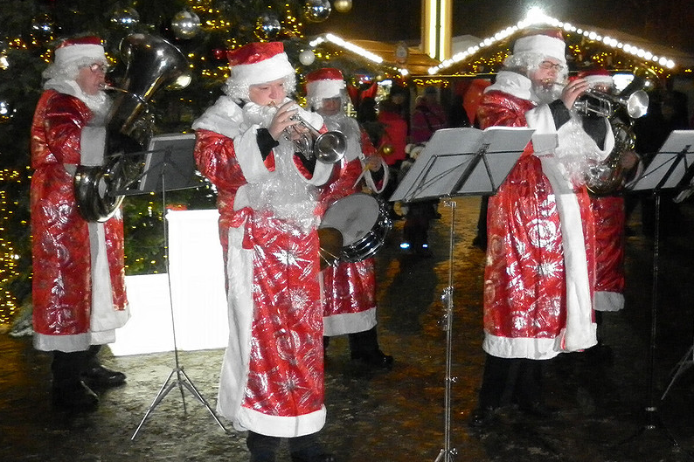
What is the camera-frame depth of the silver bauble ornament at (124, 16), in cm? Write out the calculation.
Edges: (110, 17), (139, 17)
True size parallel to the image plane ≈ 20.2 cm
Size in the image = 139 - 110 = 29 px
Focal length ≈ 950 px
Distance from the camera = focal length × true size / size in the image = 950 × 20.2 / 29 = 661.7 cm
